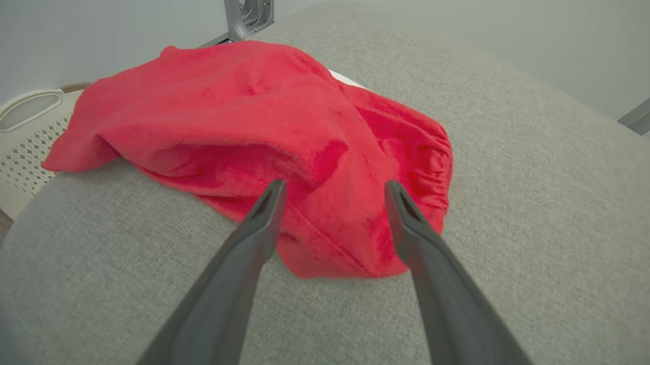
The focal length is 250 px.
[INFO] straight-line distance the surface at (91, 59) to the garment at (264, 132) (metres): 0.563
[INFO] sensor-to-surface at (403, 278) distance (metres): 0.143
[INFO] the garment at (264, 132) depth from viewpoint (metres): 0.118
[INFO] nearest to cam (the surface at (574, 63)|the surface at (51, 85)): surface at (51, 85)
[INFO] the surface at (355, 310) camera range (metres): 0.132
